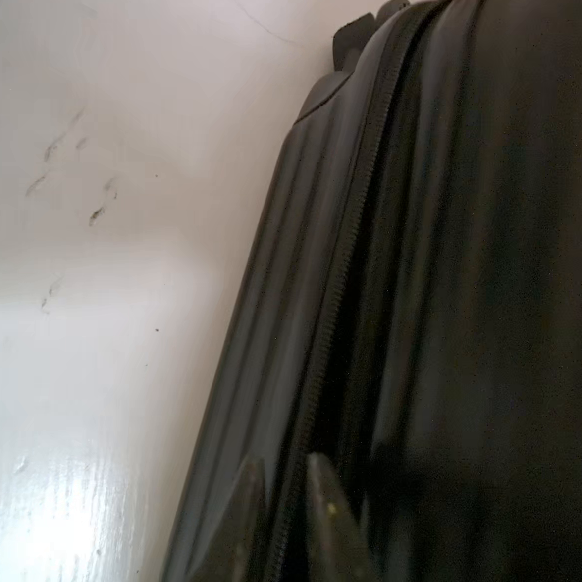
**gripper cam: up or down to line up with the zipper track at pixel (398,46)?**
up

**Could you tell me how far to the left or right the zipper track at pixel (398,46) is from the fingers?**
right 4.0 cm

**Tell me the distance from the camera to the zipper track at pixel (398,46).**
11.9 cm

